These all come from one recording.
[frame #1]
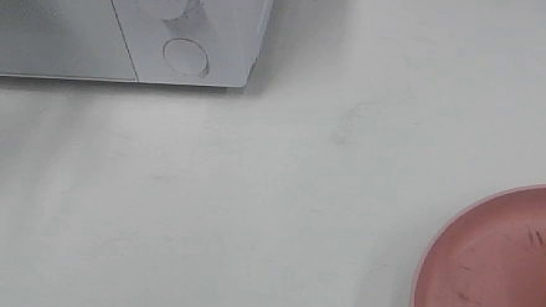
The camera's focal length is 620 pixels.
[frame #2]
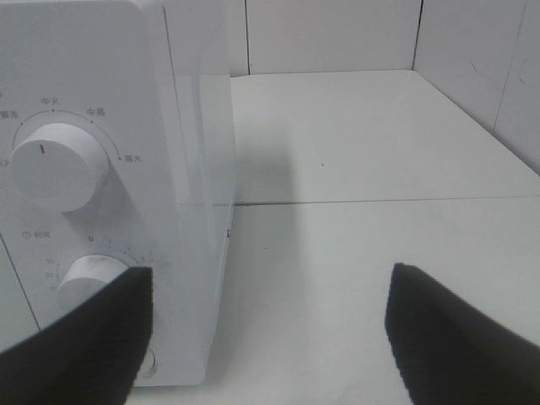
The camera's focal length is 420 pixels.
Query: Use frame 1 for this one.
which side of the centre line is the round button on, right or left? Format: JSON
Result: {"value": "left"}
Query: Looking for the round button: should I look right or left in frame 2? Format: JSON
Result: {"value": "left"}
